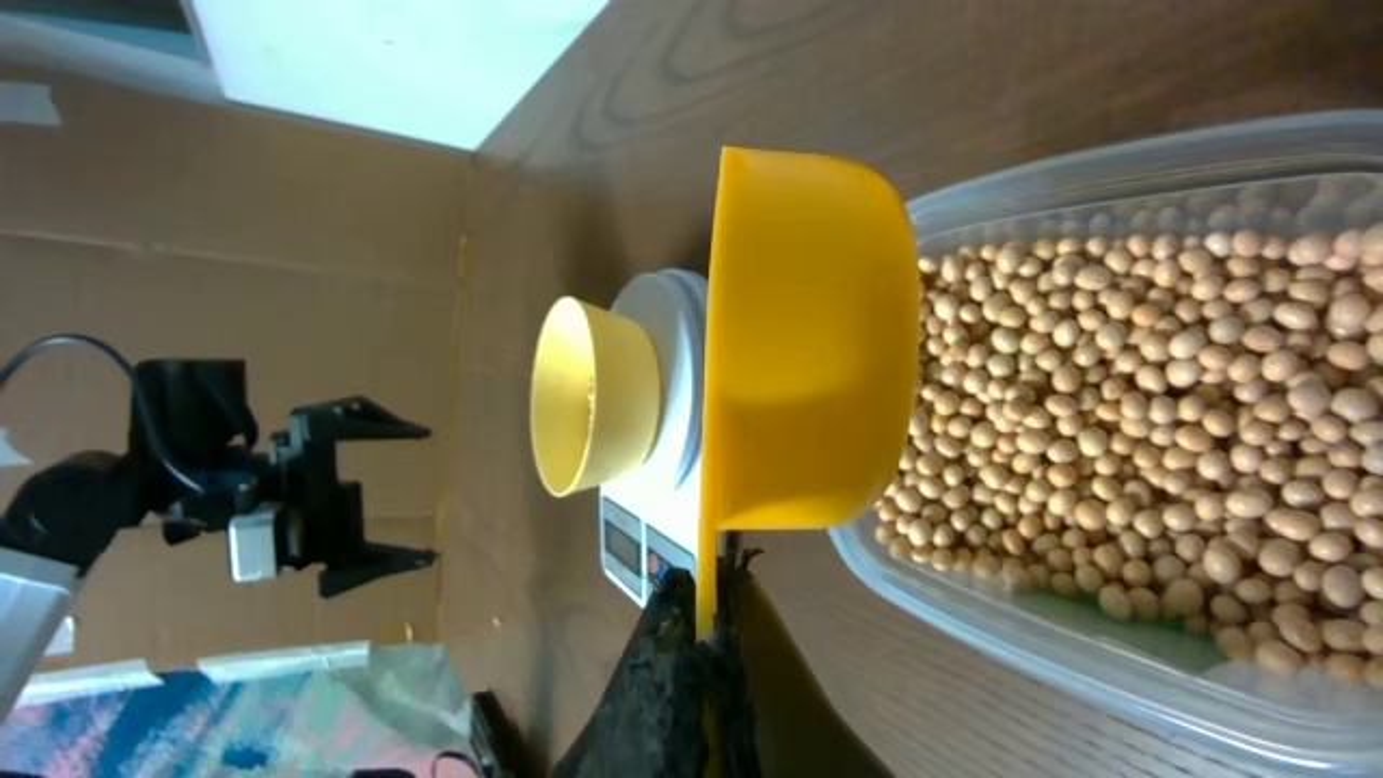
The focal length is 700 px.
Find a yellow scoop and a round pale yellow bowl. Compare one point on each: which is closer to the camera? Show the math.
Yellow scoop: at (813, 256), depth: about 9.7 cm
Round pale yellow bowl: at (612, 349), depth: about 38.7 cm
Depths: 9.7 < 38.7
Answer: yellow scoop
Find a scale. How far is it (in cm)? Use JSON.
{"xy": [651, 498], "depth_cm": 43.7}
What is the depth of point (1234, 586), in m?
0.150
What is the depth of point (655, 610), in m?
0.085
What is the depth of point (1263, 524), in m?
0.152
